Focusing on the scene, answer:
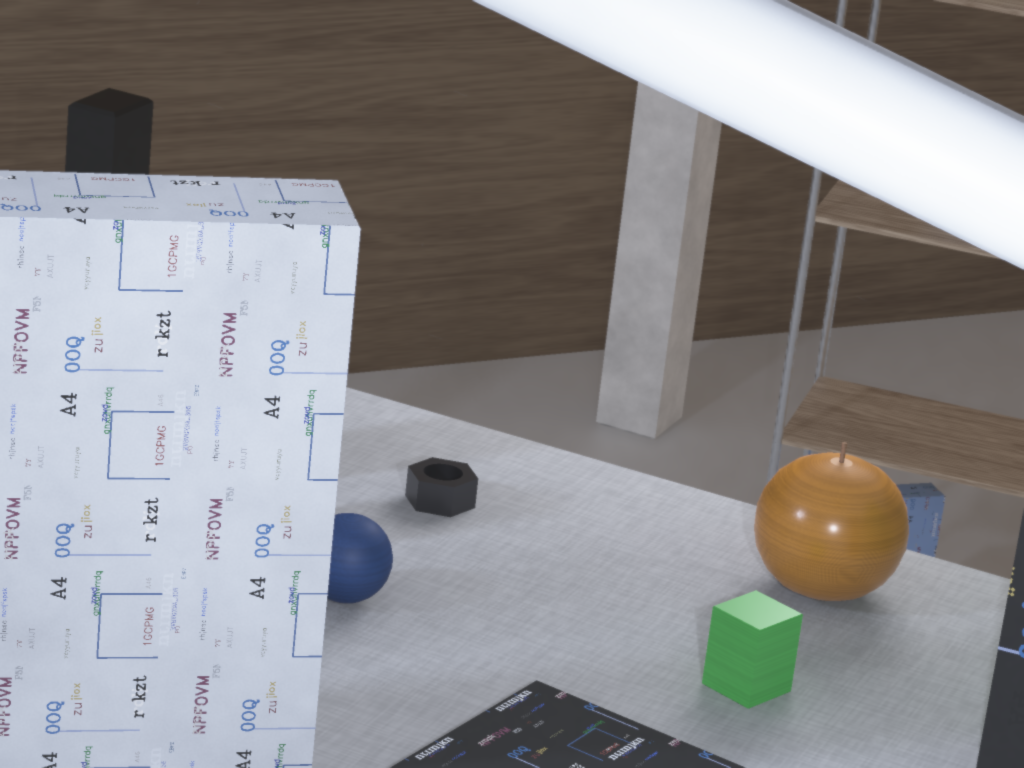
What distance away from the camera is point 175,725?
4.202 feet

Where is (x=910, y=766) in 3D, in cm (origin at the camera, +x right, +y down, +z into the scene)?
(17.7, 17.0, 138.3)

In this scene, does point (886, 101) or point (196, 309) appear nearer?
point (886, 101)

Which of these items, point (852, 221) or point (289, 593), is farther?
point (852, 221)

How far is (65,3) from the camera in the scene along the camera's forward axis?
370.6cm

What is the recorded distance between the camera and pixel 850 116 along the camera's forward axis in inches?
37.51

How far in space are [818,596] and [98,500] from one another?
0.424m

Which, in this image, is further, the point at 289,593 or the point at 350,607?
the point at 350,607

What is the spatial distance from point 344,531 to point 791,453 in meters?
2.584

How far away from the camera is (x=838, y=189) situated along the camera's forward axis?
11.009 ft

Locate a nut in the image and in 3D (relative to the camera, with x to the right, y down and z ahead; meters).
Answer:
(441, 487), at (-0.036, 0.052, 1.570)

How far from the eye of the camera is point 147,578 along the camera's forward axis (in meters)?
1.251

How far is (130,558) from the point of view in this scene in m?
1.246

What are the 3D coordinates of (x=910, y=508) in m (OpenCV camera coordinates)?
(0.442, 0.138, 3.441)

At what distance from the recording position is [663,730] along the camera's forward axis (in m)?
1.390

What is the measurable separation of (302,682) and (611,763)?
0.146 metres

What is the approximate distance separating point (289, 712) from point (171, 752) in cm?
5.1

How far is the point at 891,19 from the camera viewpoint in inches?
168.14
